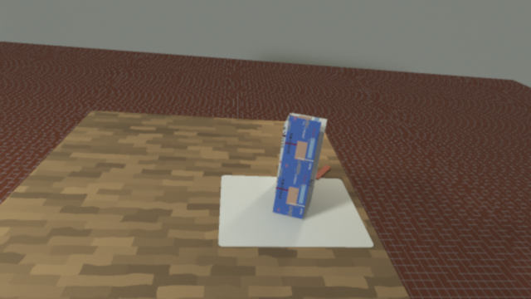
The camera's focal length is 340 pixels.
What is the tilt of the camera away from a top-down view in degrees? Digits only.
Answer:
62
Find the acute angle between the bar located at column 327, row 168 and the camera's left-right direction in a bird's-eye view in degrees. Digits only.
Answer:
56
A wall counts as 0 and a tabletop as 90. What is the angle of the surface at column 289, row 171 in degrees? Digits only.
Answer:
19
